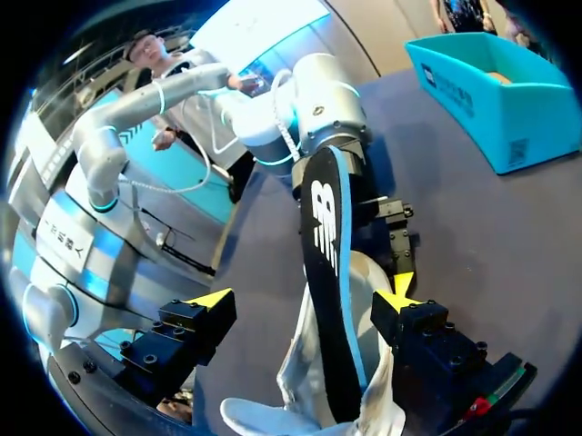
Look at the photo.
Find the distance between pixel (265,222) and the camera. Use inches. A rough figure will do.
Roughly 18 in.
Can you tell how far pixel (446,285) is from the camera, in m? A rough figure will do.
Depth: 0.16 m.
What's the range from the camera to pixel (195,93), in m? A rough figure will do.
About 0.40 m from the camera.
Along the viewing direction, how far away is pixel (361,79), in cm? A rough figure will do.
The camera is 135 cm from pixel (361,79).
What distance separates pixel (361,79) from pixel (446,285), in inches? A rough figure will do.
About 74 in, straight-line.
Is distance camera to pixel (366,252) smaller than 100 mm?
No
